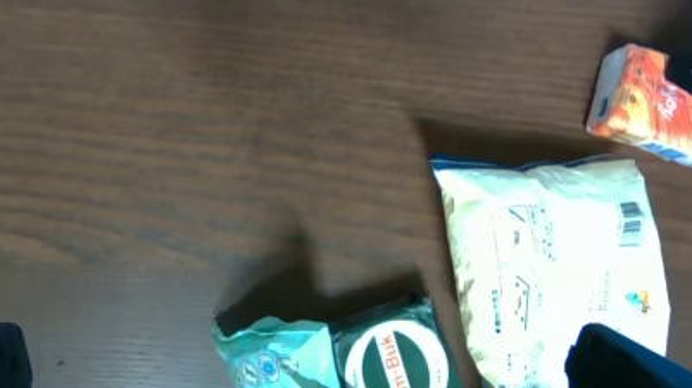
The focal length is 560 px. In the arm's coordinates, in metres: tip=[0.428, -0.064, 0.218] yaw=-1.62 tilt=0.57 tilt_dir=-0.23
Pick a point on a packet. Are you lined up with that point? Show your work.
Packet: pixel (553, 230)
Spot straight below the gripper: (245, 261)
Gap right in the picture: about 0.148 m
Gap up in the picture: about 0.020 m
Picture right, in the arm's axes = (cos(yaw), sin(yaw)) = (cos(-1.62), sin(-1.62)) = (-0.049, -0.999)
Picture up, in the arm's axes = (-sin(yaw), cos(yaw)) = (0.999, -0.049)
Move = gap right * picture right + gap up * picture up = 0.148 * (-0.049, -0.999) + 0.020 * (0.999, -0.049) = (0.013, -0.149) m
Goal = tip + move = (0.428, -0.064) + (0.013, -0.149) = (0.441, -0.213) m
Length of the move = sqrt(0.013^2 + (-0.149)^2) = 0.150 m
Lined up (within 0.02 m)? 0.150 >= 0.02, so no
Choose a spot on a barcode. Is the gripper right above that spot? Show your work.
Barcode: pixel (629, 209)
Spot straight below the gripper: (245, 261)
Gap right in the picture: about 0.199 m
Gap up in the picture: about 0.032 m
Picture right, in the arm's axes = (cos(yaw), sin(yaw)) = (cos(-1.62), sin(-1.62)) = (-0.049, -0.999)
Picture up, in the arm's axes = (-sin(yaw), cos(yaw)) = (0.999, -0.049)
Move = gap right * picture right + gap up * picture up = 0.199 * (-0.049, -0.999) + 0.032 * (0.999, -0.049) = (0.022, -0.200) m
Goal = tip + move = (0.428, -0.064) + (0.022, -0.200) = (0.450, -0.264) m
Length of the move = sqrt(0.022^2 + (-0.200)^2) = 0.201 m
Lined up (within 0.02 m)? 0.201 >= 0.02, so no
